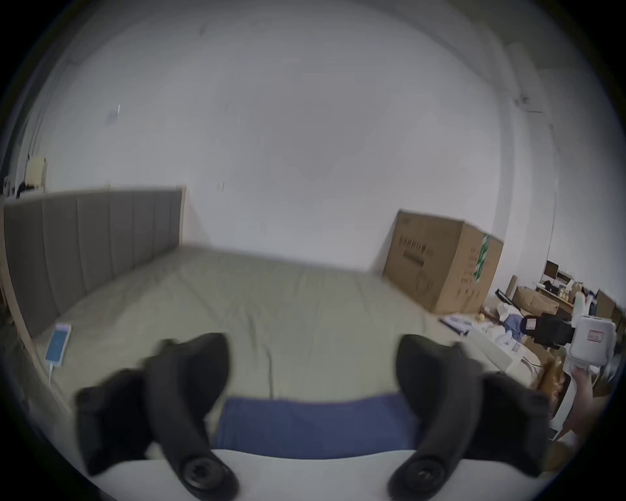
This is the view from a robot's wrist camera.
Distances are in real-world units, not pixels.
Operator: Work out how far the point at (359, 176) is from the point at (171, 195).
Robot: 119.5 centimetres.
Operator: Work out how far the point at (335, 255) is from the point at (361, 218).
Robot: 31.7 centimetres.
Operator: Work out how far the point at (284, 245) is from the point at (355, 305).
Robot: 65.1 centimetres.
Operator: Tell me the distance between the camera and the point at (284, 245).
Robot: 121.8 centimetres.
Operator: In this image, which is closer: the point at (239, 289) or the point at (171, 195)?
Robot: The point at (239, 289).
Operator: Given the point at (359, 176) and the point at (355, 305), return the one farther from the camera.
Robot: The point at (359, 176).
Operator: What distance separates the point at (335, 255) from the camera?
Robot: 129.1 centimetres.
